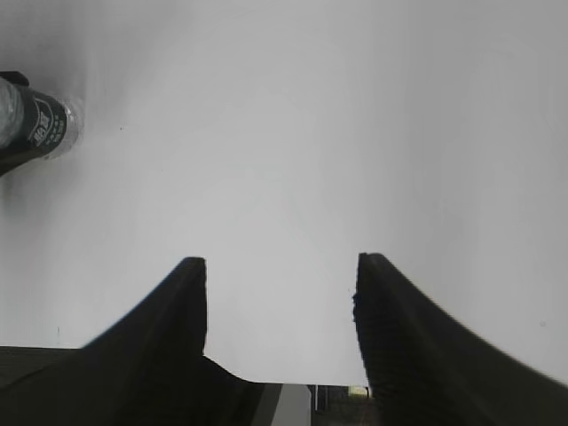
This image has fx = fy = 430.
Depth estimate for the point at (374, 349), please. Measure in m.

0.102 m.

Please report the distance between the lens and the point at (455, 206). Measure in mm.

367 mm.

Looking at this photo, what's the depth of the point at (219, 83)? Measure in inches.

15.5 in.

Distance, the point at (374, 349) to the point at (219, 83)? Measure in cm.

33.2 cm.

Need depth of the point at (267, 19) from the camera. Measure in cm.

38.7 cm.

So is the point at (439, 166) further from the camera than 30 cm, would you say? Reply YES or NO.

YES.

